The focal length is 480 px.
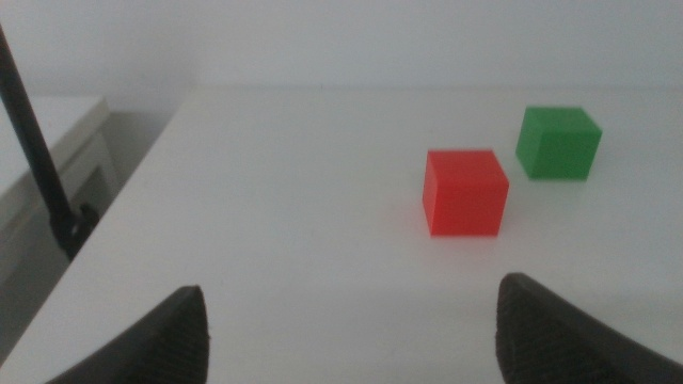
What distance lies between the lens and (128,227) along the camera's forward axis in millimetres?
395

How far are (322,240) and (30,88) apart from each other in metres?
0.522

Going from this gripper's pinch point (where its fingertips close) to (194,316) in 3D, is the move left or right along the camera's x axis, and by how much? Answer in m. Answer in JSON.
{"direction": "left", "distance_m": 0.036}

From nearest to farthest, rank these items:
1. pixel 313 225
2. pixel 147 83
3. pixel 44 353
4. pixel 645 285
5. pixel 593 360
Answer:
1. pixel 593 360
2. pixel 44 353
3. pixel 645 285
4. pixel 313 225
5. pixel 147 83

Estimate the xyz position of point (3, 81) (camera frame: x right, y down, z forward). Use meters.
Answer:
(-0.254, -0.084, 0.358)

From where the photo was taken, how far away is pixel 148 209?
1.362ft

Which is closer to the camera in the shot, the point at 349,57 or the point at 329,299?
the point at 329,299

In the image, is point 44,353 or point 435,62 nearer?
point 44,353

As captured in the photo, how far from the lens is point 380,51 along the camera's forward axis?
0.608 metres

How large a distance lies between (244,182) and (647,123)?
434 millimetres

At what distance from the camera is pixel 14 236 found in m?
0.429

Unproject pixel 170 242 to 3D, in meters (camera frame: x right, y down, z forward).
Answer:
(-0.137, 0.038, 0.377)

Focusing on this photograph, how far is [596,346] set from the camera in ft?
0.268

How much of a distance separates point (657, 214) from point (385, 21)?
36.2cm

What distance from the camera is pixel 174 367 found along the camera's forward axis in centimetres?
9.3

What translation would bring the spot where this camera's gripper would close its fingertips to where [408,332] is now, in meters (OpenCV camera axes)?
(0.034, 0.057, 0.181)

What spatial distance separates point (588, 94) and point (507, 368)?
576 millimetres

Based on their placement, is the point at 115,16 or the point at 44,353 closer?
the point at 44,353

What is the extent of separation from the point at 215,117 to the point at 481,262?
14.43 inches

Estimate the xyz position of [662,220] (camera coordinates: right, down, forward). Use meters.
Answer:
(0.251, 0.021, 0.387)

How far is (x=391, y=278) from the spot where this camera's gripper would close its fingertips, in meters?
0.224

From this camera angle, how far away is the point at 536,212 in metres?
0.401

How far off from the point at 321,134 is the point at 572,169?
251mm

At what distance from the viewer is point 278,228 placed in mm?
389

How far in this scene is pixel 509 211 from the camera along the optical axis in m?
0.402

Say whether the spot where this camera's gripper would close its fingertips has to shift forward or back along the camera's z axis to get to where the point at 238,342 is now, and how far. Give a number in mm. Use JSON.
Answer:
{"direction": "forward", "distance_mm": 176}

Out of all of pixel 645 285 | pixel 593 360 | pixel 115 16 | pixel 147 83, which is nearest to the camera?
pixel 593 360
